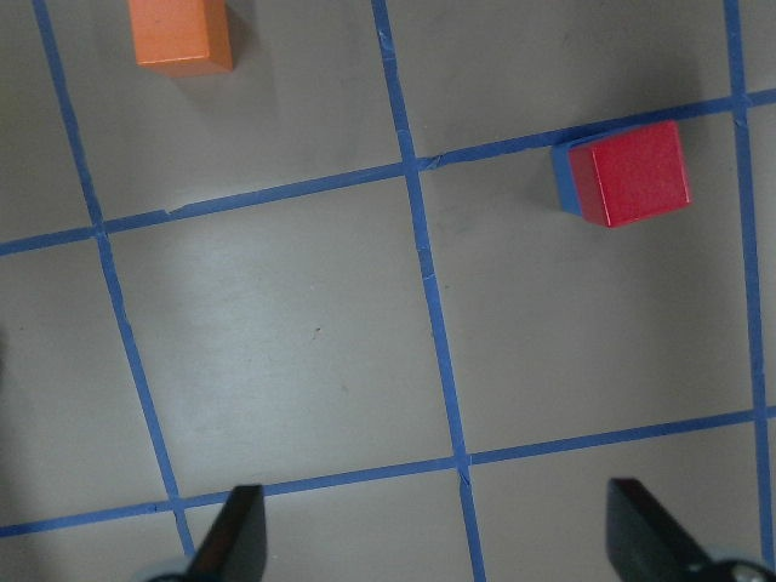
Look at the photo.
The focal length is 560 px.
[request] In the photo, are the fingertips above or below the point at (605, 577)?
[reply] Above
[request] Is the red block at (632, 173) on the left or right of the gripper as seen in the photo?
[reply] Right
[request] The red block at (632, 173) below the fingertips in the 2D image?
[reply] No
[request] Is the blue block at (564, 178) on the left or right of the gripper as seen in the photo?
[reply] Right
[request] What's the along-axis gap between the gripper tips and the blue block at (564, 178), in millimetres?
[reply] Roughly 243 millimetres
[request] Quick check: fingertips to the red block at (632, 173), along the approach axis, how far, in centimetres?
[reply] Roughly 17.3 centimetres
